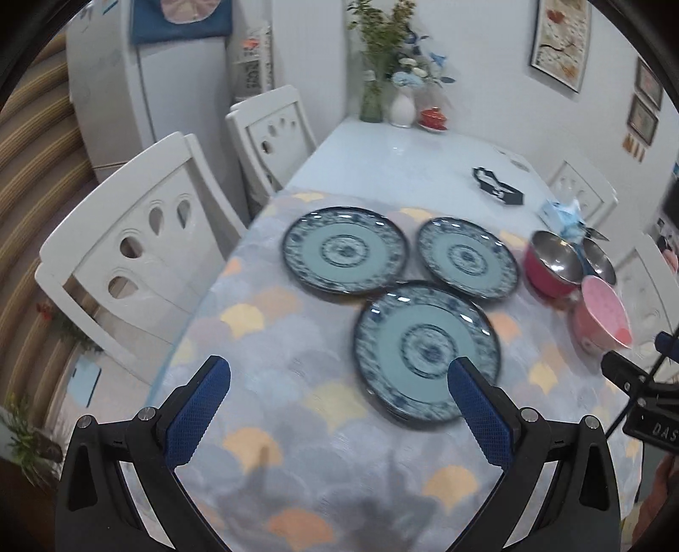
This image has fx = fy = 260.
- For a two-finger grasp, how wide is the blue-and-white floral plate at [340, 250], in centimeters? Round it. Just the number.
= 17
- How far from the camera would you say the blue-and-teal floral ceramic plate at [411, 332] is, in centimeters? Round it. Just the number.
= 28
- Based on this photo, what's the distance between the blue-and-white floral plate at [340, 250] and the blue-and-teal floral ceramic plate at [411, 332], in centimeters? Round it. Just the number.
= 15
